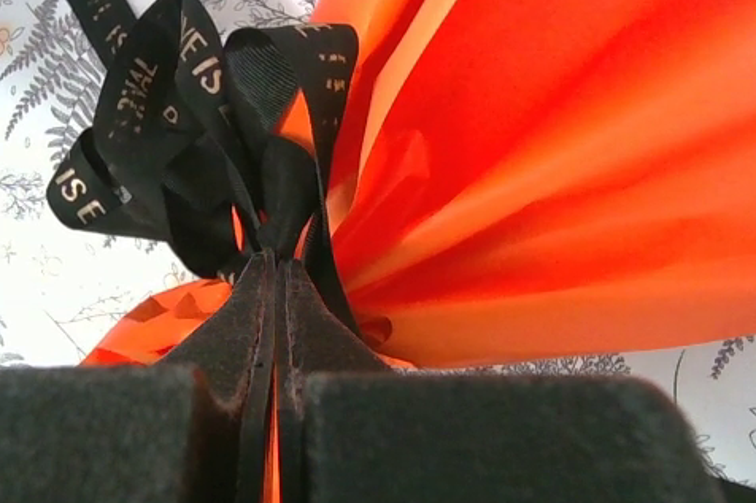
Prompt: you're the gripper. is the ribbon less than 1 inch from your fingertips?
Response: no

